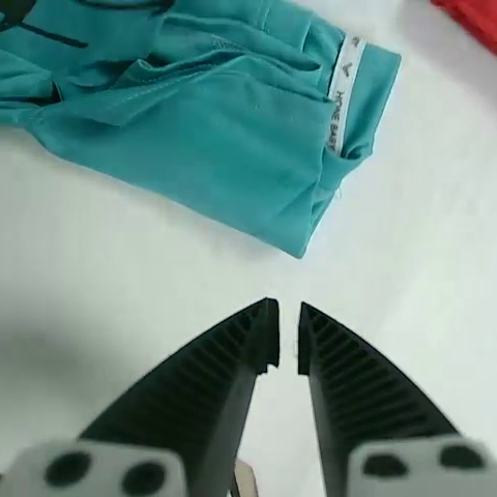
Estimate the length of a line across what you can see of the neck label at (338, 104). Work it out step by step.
Actual span ≈ 5.5 cm
Endpoints: (329, 148), (354, 36)
Apparent span = sqrt((354 - 329)^2 + (148 - 36)^2) = 115 px
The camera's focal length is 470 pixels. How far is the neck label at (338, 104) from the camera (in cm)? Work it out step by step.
Depth = focal length * actual span / apparent span = 470 * 5.5 / 115 = 22.5 cm
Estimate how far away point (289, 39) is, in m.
0.222
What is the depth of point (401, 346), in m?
0.264
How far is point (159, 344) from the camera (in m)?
0.255
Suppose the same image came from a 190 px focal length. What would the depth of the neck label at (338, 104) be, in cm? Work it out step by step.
Depth = focal length * actual span / apparent span = 190 * 5.5 / 115 = 9.1 cm
